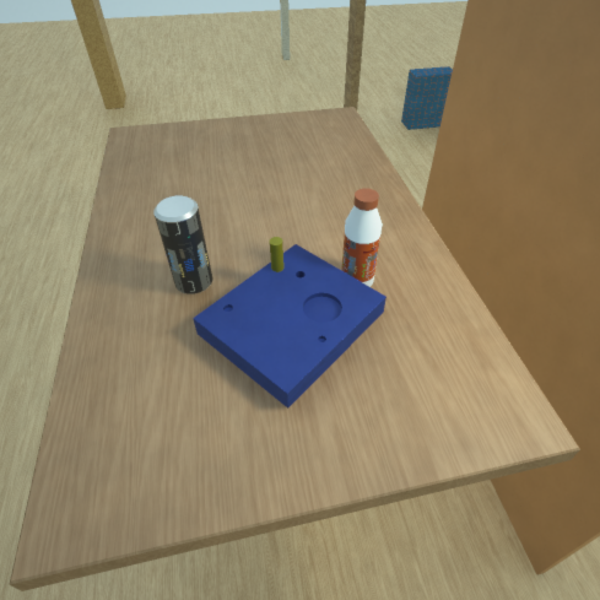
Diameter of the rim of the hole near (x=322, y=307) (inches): 2
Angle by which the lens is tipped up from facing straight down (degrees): 42
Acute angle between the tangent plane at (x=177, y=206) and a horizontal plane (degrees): 0
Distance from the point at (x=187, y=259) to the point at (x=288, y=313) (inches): 6
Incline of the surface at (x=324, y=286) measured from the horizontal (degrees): 1
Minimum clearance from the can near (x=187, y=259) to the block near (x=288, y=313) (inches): 2
